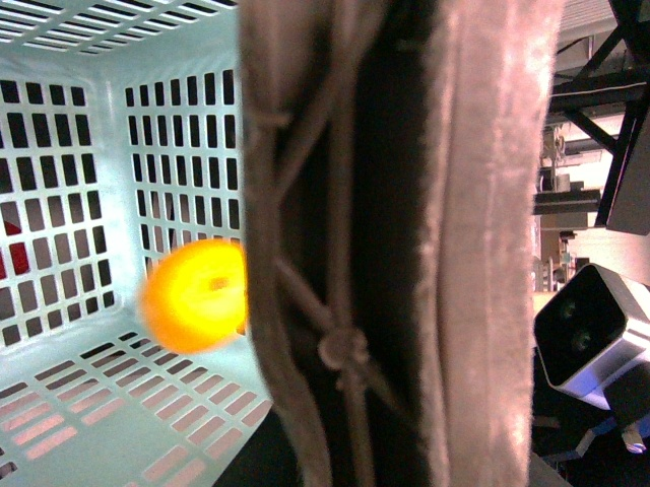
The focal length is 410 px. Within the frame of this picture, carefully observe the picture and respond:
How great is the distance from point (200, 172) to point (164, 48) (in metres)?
0.081

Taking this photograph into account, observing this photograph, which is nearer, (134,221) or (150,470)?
(150,470)

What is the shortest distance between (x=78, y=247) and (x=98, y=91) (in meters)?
0.121

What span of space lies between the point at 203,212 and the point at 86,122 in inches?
4.07

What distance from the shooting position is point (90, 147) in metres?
0.295

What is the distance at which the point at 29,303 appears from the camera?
28.6 cm

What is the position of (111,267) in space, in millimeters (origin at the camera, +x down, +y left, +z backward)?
(15, 176, -333)

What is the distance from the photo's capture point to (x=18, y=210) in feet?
0.873

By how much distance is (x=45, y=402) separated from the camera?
0.859 feet

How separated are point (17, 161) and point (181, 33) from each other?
154 mm

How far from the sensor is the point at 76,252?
306 millimetres

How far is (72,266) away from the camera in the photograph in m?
0.305

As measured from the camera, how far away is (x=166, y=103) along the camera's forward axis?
0.894 feet

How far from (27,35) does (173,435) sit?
0.858 ft

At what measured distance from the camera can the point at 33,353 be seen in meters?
0.290

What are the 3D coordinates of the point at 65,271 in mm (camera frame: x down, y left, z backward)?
(17, 196, -304)

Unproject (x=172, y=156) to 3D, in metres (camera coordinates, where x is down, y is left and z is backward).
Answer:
(-0.065, 0.106, -0.283)

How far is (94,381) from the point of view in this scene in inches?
11.16

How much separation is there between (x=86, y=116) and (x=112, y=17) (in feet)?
0.329

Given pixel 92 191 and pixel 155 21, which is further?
pixel 92 191
